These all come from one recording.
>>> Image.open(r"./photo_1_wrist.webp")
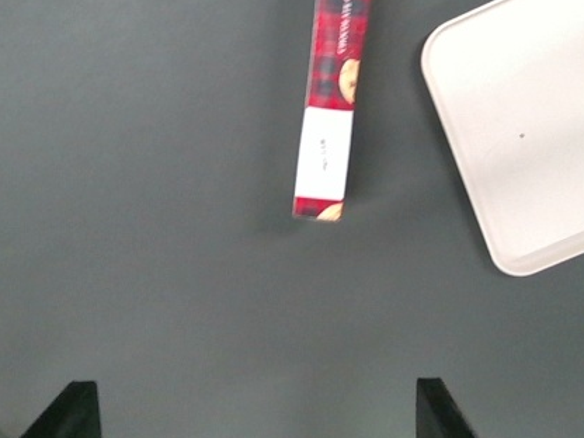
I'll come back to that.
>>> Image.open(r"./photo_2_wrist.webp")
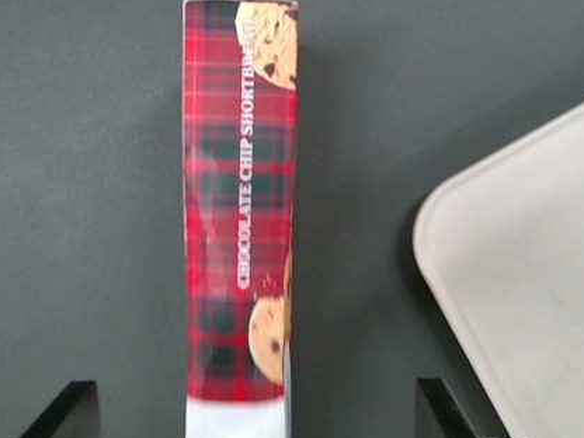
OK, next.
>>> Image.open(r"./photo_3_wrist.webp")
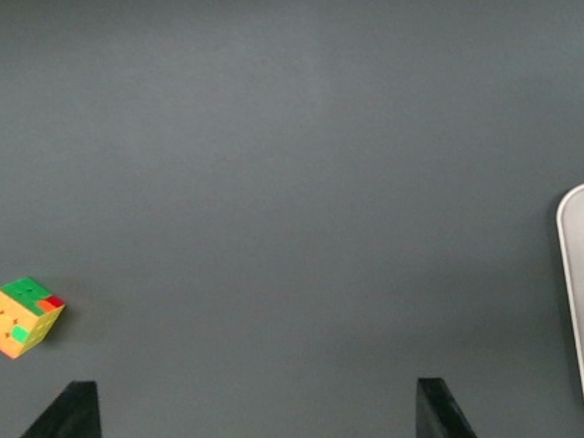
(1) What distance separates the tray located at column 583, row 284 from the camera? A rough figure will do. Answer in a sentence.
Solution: It's about 0.54 meters away.
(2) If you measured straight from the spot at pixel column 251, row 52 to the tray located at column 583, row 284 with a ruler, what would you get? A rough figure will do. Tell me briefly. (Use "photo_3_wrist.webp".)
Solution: Roughly 0.41 meters.
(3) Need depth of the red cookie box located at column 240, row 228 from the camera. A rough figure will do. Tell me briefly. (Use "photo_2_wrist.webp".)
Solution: Approximately 0.19 meters.
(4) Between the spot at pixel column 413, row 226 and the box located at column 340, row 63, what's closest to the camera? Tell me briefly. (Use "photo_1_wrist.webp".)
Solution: Closer: the box located at column 340, row 63
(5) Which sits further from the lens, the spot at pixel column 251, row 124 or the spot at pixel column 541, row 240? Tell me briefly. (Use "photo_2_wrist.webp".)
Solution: the spot at pixel column 541, row 240
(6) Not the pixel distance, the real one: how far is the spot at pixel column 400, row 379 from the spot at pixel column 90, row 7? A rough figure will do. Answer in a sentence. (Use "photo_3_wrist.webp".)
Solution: My estimate is 0.52 meters.
